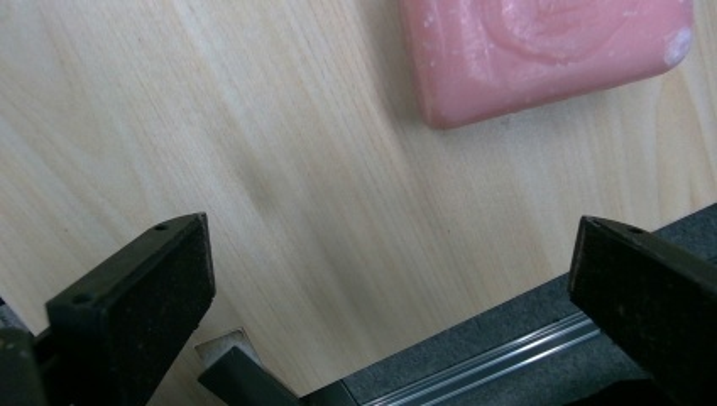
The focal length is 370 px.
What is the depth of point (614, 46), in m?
0.099
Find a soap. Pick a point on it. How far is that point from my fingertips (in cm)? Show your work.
Where the fingertips would meet: pixel (386, 224), depth ≈ 11.2 cm
Soap: pixel (541, 53), depth ≈ 9.8 cm
Ahead = object depth - fingertip depth = 9.8 - 11.2 = -1.4 cm
Right of the fingertips ≈ 4.1 cm
Down from the fingertips ≈ -4.7 cm
Distance = sqrt(ahead^2 + right^2 + down^2) = sqrt((-1.4)^2 + 4.1^2 + (-4.7)^2) = 6.4 cm
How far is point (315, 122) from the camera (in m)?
0.128
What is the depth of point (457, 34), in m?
0.096
